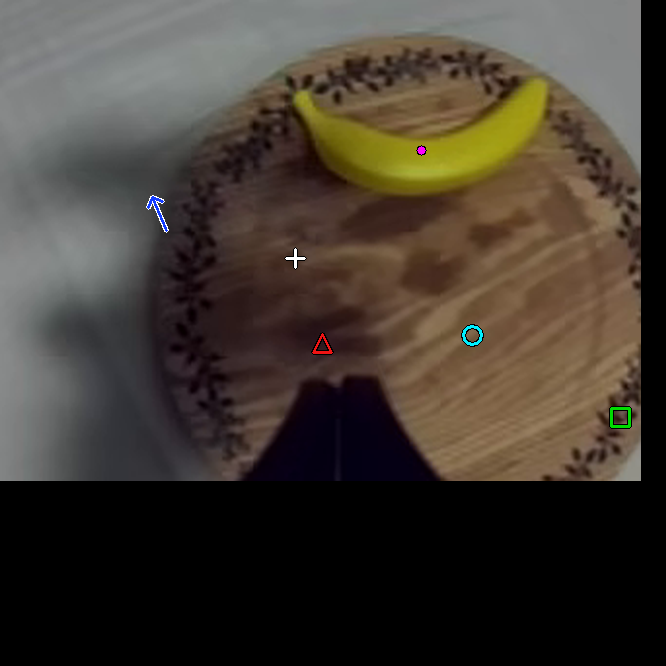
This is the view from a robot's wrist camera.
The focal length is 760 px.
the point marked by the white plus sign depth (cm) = 42.0
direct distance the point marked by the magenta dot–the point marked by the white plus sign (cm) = 9.1
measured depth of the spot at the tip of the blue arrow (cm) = 41.4
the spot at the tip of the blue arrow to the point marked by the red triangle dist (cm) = 12.4
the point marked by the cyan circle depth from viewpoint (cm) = 42.7
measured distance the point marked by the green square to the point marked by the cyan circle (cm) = 10.7
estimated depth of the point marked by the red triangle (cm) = 41.5
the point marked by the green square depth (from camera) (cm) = 42.3
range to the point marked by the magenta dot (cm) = 40.5
